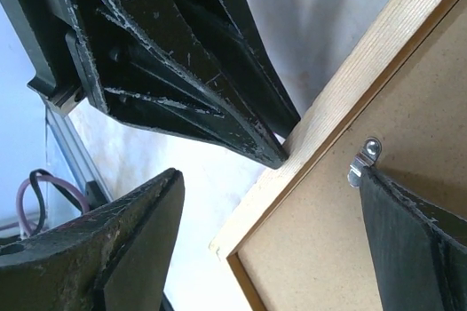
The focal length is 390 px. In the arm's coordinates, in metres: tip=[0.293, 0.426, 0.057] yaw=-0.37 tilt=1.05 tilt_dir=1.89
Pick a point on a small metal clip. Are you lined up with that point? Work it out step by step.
Small metal clip: at (367, 157)
Spot straight below the gripper: (321, 163)
Gap right in the picture ≈ 0.023 m
Gap up in the picture ≈ 0.006 m
Picture right, in the arm's axes = (cos(yaw), sin(yaw)) = (cos(-0.37), sin(-0.37)) = (0.932, -0.362)
Picture up, in the arm's axes = (-sin(yaw), cos(yaw)) = (0.362, 0.932)
Move = gap right * picture right + gap up * picture up = 0.023 * (0.932, -0.362) + 0.006 * (0.362, 0.932) = (0.024, -0.003) m
Target = tip + move = (0.293, 0.426) + (0.024, -0.003) = (0.317, 0.423) m
Length of the move = sqrt(0.024^2 + (-0.003)^2) = 0.024 m
Lined up (within 0.02 m)? 0.024 >= 0.02, so no
